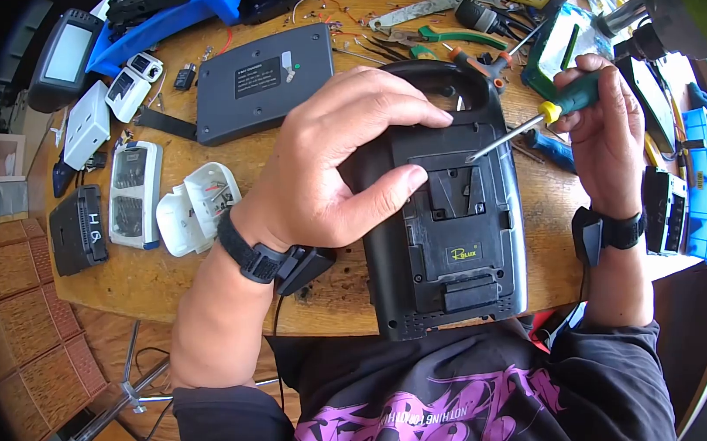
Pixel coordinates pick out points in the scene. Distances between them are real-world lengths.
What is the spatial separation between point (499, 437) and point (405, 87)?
30.6 cm

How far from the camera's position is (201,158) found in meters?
0.289

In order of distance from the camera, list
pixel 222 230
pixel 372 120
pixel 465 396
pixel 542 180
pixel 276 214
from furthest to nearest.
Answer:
pixel 542 180, pixel 465 396, pixel 222 230, pixel 276 214, pixel 372 120

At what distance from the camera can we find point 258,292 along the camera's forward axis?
22.5 centimetres

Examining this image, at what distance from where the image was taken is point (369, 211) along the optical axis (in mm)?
166

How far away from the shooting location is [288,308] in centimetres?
29.4

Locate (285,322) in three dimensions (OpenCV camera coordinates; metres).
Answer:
(-0.083, 0.121, 0.297)

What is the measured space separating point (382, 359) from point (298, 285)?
0.155 meters

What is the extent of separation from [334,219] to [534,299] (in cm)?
27.9

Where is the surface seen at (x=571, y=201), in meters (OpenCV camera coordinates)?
(0.272, -0.029, 0.254)

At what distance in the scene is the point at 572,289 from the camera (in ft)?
0.865

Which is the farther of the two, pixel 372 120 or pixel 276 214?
pixel 276 214

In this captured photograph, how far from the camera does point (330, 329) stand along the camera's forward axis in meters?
0.291

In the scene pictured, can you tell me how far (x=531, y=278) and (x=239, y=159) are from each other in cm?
37.5

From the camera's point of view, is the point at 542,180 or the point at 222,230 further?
the point at 542,180

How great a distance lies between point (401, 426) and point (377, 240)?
188 millimetres

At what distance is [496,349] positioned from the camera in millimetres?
274

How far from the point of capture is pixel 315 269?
0.821 ft

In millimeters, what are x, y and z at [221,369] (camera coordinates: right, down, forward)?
(-141, 150, 222)

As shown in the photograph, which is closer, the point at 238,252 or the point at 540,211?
the point at 238,252

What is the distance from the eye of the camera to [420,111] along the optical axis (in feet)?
0.507

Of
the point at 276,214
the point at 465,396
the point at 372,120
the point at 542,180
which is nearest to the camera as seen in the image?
the point at 372,120

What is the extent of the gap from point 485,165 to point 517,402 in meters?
0.229
